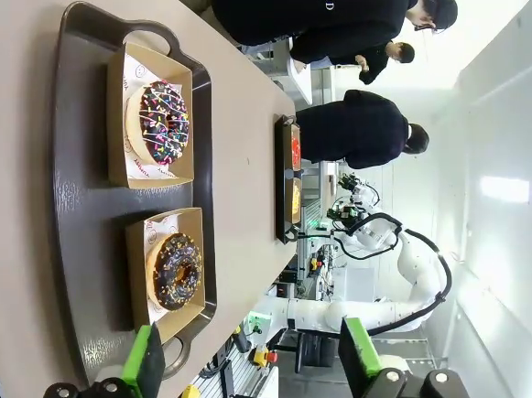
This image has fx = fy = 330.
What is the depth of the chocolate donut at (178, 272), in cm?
39.9
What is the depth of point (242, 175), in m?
0.692
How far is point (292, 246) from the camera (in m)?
1.195
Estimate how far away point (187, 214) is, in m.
0.436
